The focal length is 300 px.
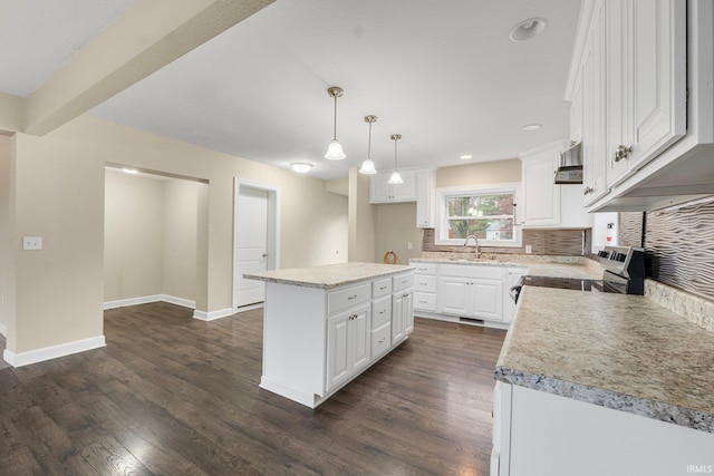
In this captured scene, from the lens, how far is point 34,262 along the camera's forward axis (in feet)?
8.95

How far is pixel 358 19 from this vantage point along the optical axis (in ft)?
5.41

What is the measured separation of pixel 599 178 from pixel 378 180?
4099mm

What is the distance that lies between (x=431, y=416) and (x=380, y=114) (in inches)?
102

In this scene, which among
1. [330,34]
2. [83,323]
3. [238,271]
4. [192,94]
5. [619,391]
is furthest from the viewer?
[238,271]

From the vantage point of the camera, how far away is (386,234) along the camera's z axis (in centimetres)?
550

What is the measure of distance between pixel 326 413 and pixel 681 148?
217 cm

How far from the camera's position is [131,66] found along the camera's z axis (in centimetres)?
168

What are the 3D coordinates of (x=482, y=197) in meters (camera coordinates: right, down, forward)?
(2.00, -0.64, 4.71)

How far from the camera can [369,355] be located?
8.66 ft

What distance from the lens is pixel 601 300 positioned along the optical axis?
4.93 feet

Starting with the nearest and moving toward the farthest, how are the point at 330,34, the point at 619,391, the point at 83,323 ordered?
1. the point at 619,391
2. the point at 330,34
3. the point at 83,323

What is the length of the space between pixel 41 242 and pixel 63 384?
1344mm

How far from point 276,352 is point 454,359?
5.77 ft

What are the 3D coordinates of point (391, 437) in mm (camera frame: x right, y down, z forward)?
(205, 1205, 1781)

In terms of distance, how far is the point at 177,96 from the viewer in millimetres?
2600

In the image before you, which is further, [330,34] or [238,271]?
[238,271]

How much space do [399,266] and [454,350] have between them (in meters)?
1.07

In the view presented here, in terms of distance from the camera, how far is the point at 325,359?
6.88 ft

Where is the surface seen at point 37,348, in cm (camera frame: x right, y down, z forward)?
(-298, 103, 275)

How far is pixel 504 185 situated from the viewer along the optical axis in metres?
4.41

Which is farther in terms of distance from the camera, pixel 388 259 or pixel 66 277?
pixel 388 259

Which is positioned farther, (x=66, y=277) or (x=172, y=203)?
(x=172, y=203)
